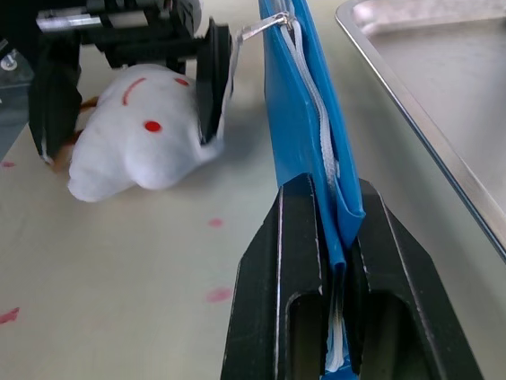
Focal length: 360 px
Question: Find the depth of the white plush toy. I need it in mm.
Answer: approximately 159 mm

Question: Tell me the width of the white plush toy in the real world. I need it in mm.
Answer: approximately 64 mm

